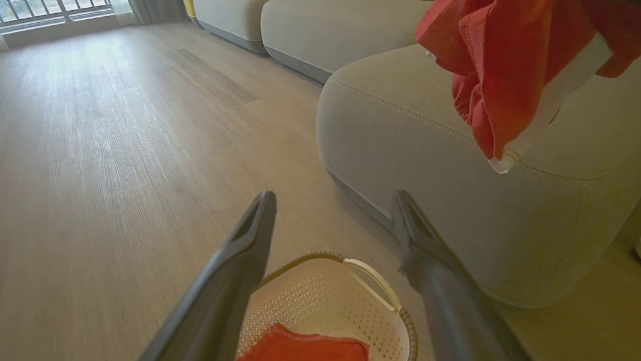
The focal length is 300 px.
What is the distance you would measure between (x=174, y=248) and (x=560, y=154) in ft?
2.471

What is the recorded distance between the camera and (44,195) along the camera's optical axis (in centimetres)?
88.5

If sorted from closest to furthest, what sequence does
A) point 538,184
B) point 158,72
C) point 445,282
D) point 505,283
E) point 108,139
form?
point 445,282, point 538,184, point 505,283, point 108,139, point 158,72

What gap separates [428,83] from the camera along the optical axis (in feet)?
1.588

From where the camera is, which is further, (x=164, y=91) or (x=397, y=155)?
(x=164, y=91)

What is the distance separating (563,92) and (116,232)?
898 mm

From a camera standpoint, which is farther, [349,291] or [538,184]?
[349,291]

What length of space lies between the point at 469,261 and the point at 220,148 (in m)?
0.841

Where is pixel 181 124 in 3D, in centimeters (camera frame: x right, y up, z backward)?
(-53.8, 22.0, -116.6)

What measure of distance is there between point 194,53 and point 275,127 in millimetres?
1193

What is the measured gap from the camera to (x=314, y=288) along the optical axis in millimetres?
520

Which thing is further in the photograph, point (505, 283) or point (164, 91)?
point (164, 91)

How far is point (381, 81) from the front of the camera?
0.530 meters

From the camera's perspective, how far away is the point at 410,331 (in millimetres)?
377

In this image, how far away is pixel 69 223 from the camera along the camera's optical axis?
0.790 metres

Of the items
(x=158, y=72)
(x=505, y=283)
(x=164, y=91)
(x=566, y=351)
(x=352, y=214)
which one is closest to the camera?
(x=505, y=283)

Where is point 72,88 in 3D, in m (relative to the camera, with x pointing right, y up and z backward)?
(-1.292, 0.480, -1.556)

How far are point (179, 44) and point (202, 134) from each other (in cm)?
140.8

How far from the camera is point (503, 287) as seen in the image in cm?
41.9

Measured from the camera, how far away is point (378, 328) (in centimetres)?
46.7

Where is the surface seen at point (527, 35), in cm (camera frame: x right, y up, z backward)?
(12.0, 8.4, -15.5)

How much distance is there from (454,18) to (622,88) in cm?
47.3

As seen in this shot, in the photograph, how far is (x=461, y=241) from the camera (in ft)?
1.453
